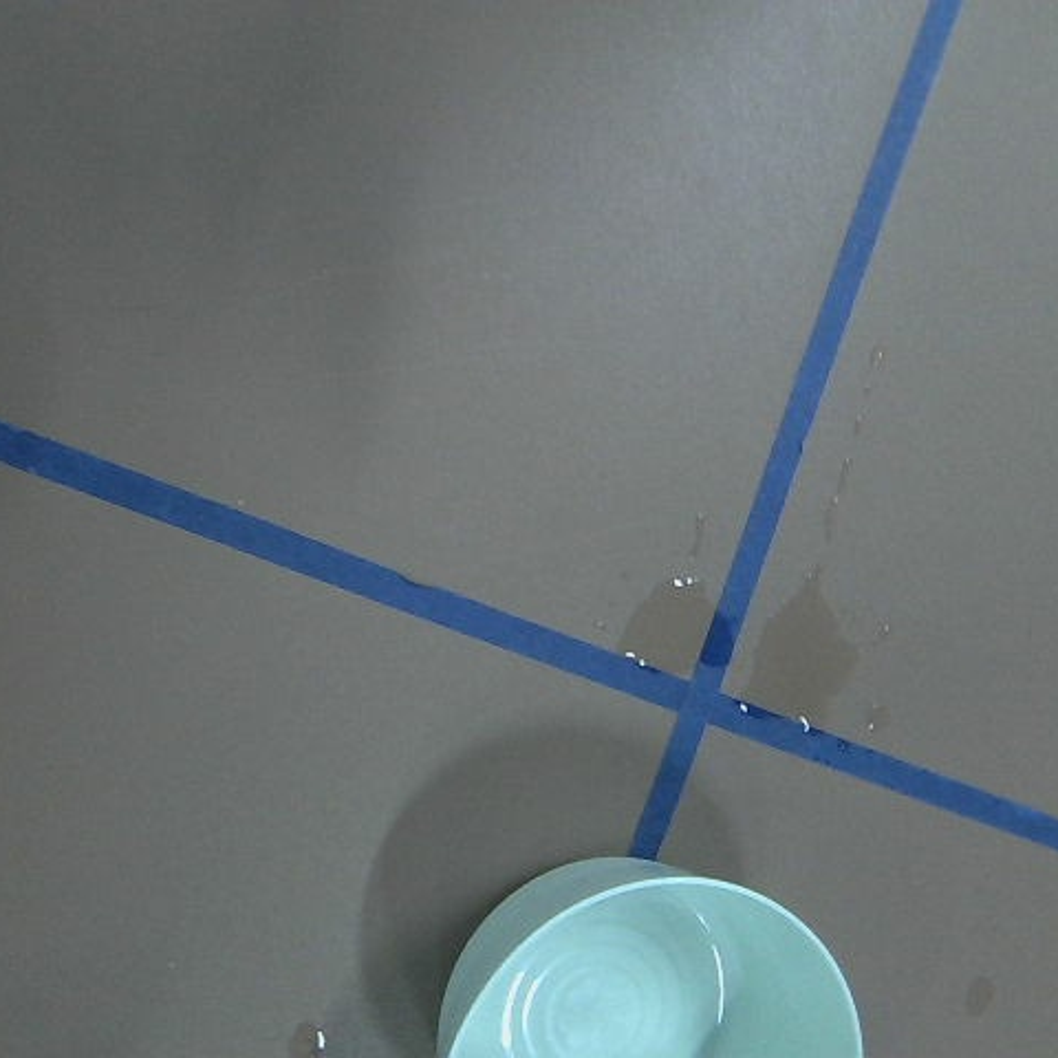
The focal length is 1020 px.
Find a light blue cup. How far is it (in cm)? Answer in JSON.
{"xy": [611, 957], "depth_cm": 30.5}
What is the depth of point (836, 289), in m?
0.310
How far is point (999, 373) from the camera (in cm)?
32.4
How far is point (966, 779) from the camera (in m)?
0.331
